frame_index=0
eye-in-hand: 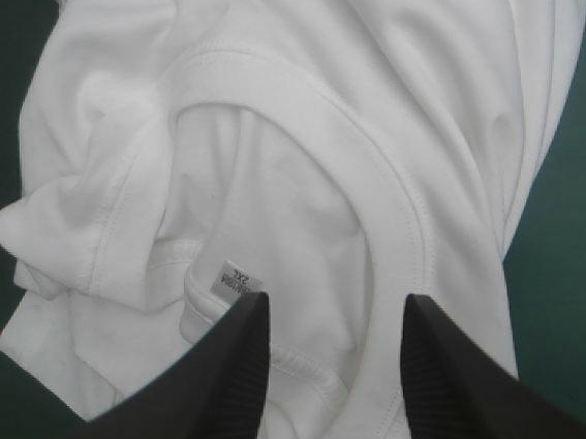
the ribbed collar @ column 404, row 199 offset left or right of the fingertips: right by 0.024 meters
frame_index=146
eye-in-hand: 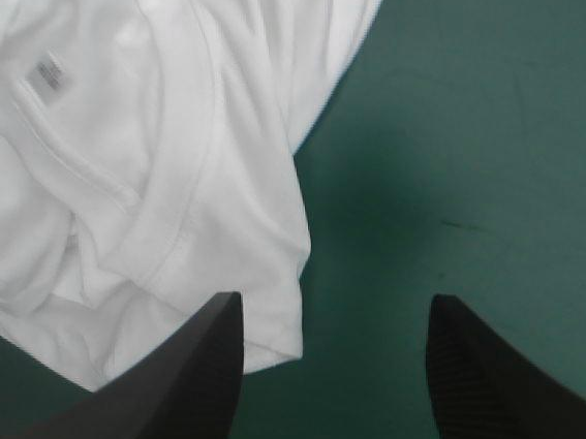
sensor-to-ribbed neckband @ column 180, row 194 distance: 0.213 meters
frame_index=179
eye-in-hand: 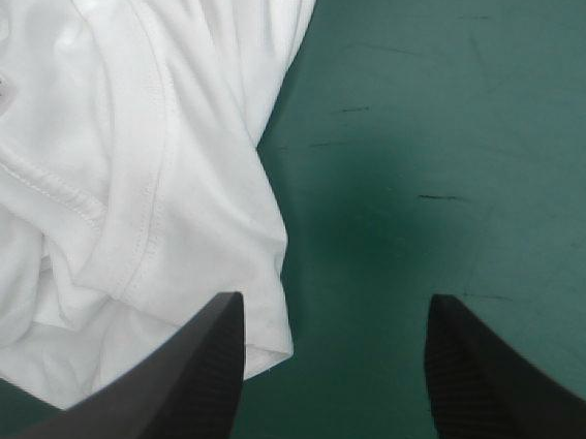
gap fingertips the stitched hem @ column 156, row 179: 0.117 meters
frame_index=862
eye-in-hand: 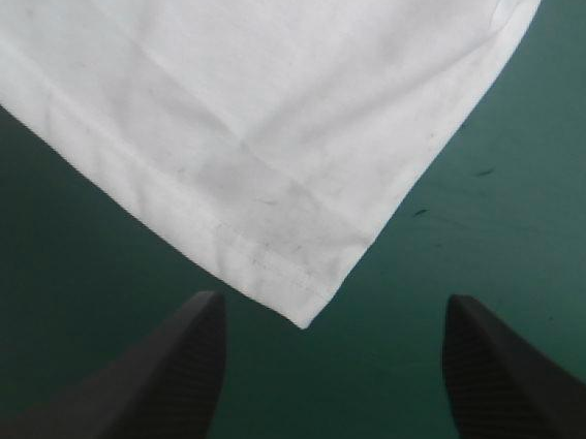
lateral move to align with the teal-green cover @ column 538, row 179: right by 0.087 meters
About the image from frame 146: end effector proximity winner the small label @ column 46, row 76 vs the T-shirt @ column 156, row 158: the T-shirt
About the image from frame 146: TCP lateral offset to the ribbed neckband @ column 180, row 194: left by 0.064 meters
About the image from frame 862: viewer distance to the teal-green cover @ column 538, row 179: 0.219 meters
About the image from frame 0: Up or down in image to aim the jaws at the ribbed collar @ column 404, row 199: up
